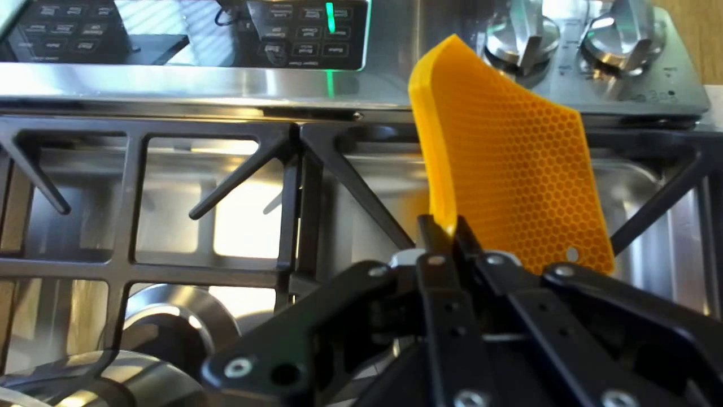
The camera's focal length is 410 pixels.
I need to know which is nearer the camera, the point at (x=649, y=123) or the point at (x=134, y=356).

the point at (x=134, y=356)

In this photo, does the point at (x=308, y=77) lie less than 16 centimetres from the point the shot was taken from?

no

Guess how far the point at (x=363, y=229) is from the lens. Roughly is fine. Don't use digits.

thirty-two centimetres

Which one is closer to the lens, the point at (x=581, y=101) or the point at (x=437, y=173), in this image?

the point at (x=437, y=173)

